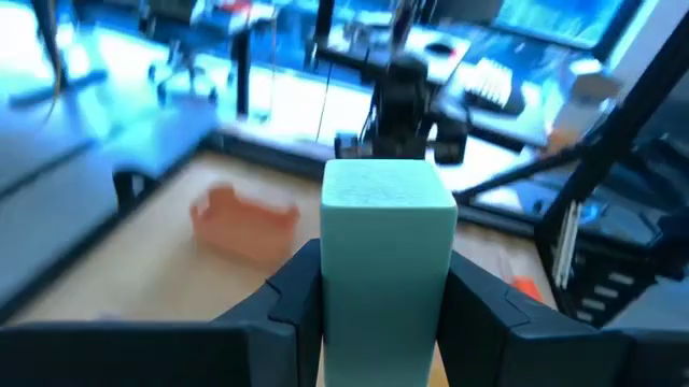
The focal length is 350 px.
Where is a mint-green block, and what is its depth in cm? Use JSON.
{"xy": [388, 232], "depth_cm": 7.9}
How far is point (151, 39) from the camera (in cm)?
274.6
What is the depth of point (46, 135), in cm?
209.5
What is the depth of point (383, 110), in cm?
48.8
